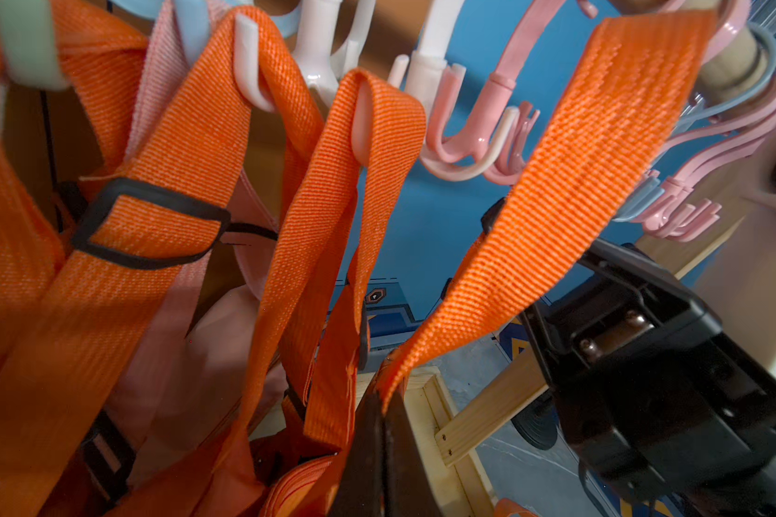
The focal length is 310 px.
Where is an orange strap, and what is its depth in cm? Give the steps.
Position in the image: (623, 100)
Edge pixels: (514, 187), (595, 237)
Apparent span = √((595 − 514)² + (237 − 187)²) = 95 px
Real span ≈ 2.2 cm
Depth = focal length × real span / apparent span = 310 × 2.2 / 95 = 7.2 cm
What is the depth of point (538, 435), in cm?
63.3
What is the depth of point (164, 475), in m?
0.157
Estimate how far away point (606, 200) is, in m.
0.070
